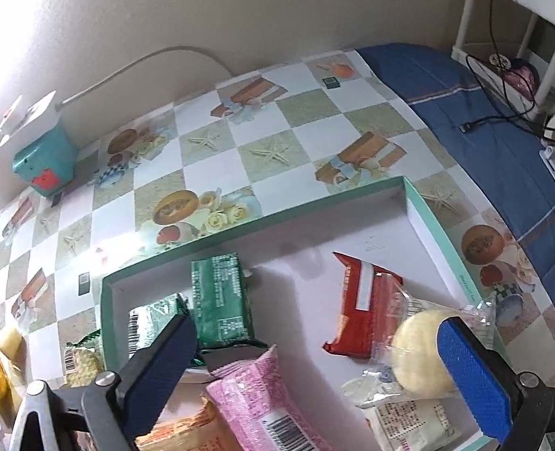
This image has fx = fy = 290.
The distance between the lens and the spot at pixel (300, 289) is 8.8 inches.
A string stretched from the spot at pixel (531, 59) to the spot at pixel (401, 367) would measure 32.4 inches.
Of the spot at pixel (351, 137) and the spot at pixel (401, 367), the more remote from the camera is the spot at pixel (351, 137).
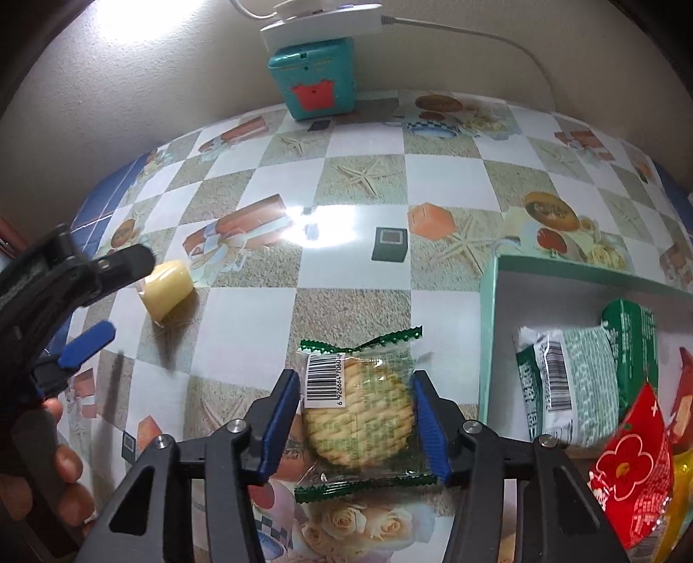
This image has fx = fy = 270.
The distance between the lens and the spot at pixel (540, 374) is 3.7 inches.
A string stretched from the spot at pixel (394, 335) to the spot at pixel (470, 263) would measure 2.5 inches.
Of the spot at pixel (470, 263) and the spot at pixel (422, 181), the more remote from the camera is the spot at pixel (422, 181).
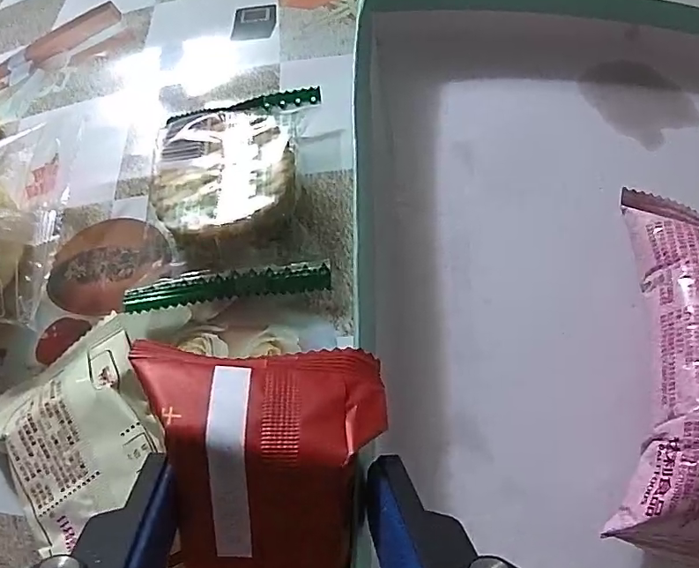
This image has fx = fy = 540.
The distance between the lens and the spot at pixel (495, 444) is 5.7 inches.
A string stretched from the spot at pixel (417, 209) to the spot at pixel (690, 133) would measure 4.8 inches.
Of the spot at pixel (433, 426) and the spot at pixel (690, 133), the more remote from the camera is the spot at pixel (690, 133).
